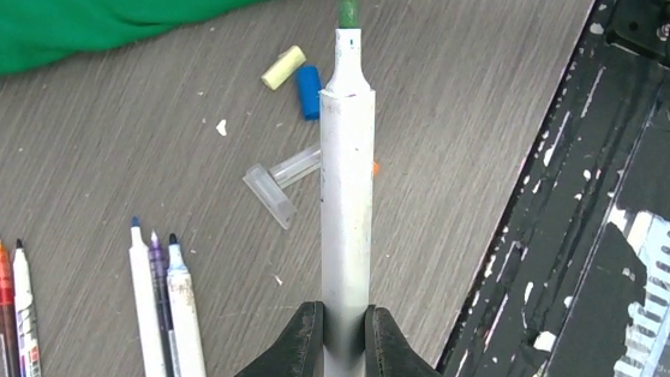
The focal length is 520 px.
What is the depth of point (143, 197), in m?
0.333
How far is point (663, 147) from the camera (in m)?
0.343
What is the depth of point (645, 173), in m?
0.342
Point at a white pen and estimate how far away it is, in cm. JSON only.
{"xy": [150, 339], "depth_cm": 32.0}
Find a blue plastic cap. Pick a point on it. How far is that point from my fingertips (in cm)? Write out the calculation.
Where the fingertips would meet: at (338, 320), depth ≈ 14.9 cm
Blue plastic cap: at (306, 77), depth ≈ 32.9 cm
Ahead = object depth − fingertip depth = 32.9 − 14.9 = 18.0 cm
Right of the fingertips ≈ -2.3 cm
Down from the fingertips ≈ -13.2 cm
Total distance = √(ahead² + right² + down²) = √(18.0² + (-2.3)² + (-13.2)²) = 22.4 cm
